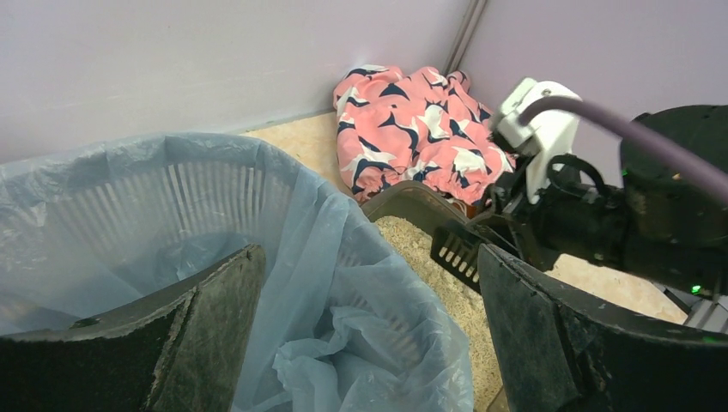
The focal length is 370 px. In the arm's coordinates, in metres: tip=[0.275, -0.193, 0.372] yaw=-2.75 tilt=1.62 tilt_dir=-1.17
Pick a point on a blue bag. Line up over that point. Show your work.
Blue bag: at (360, 284)
Going straight down, the gripper lands at: (332, 359)
Error right in the picture ~ 0.011 m
Error up in the picture ~ 0.033 m
Picture right, in the arm's axes = (cos(yaw), sin(yaw)) = (cos(-2.75), sin(-2.75)) = (-0.924, -0.382)
Picture up, in the arm's axes = (-sin(yaw), cos(yaw)) = (0.382, -0.924)
Move = error right * picture right + error up * picture up = 0.011 * (-0.924, -0.382) + 0.033 * (0.382, -0.924) = (0.002, -0.035) m
New position = tip + move = (0.275, -0.193) + (0.002, -0.035) = (0.277, -0.228) m
Length of the move = sqrt(0.002**2 + (-0.035)**2) = 0.035 m
Lined up before moving (within 0.02 m)? 0.035 >= 0.02, so no
